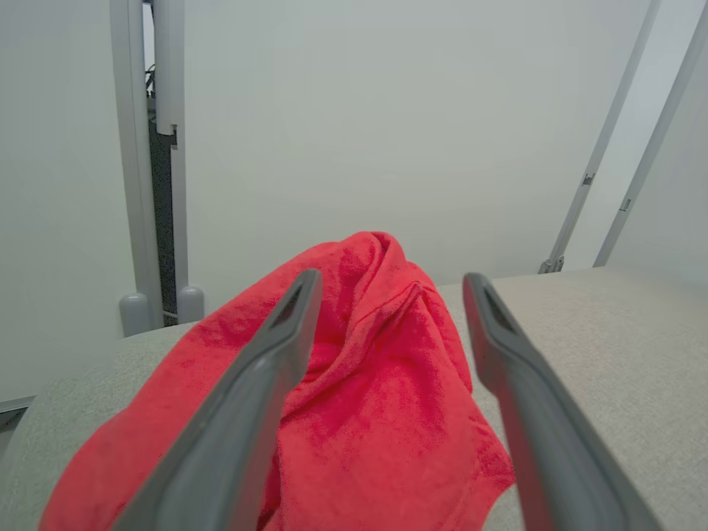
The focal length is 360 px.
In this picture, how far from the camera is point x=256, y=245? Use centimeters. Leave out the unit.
64.6
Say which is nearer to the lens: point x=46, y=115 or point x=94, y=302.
point x=46, y=115
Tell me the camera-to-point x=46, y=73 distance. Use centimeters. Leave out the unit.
42.6
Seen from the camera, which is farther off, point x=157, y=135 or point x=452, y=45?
point x=452, y=45
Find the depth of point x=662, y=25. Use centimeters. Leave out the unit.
71.8
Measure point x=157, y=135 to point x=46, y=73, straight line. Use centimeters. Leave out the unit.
12.5
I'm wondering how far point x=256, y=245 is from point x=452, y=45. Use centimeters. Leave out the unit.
49.8
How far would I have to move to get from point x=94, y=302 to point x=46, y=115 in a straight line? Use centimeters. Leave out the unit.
26.2
